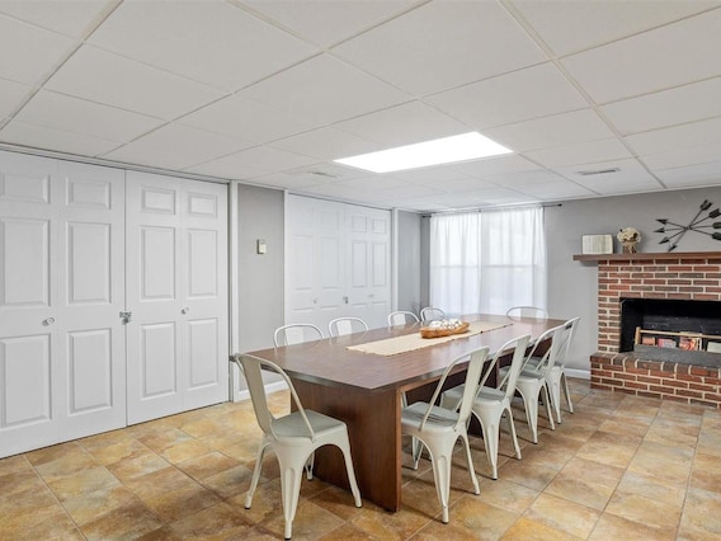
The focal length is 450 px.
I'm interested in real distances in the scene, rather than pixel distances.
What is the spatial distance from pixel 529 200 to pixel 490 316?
1542 millimetres

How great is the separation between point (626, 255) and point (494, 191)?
159 centimetres

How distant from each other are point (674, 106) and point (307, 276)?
3.74 metres

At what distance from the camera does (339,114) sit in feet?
8.06

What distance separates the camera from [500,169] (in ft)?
12.4

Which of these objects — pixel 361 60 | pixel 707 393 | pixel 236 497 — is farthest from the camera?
pixel 707 393

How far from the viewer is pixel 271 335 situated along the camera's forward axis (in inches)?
188

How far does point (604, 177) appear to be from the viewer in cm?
408

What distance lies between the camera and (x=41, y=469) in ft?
9.81

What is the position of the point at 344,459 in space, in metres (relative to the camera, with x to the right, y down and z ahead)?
(-0.09, 1.08, 2.57)

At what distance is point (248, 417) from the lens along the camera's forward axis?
3.99 meters

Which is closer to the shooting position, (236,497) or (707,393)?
(236,497)

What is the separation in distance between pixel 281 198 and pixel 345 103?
2.67 meters

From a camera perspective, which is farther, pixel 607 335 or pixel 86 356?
pixel 607 335

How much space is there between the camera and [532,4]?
142cm

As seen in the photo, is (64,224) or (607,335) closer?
(64,224)

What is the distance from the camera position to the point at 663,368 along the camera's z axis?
4491 mm

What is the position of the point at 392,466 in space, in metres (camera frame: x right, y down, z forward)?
(0.17, 1.05, 2.40)

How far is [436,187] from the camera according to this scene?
15.2ft

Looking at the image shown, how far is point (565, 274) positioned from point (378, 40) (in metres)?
4.64

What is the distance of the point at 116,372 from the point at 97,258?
0.95 meters

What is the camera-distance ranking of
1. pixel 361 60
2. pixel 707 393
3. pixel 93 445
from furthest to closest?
1. pixel 707 393
2. pixel 93 445
3. pixel 361 60

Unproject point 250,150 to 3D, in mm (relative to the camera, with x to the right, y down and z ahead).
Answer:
(-792, -865, 3235)
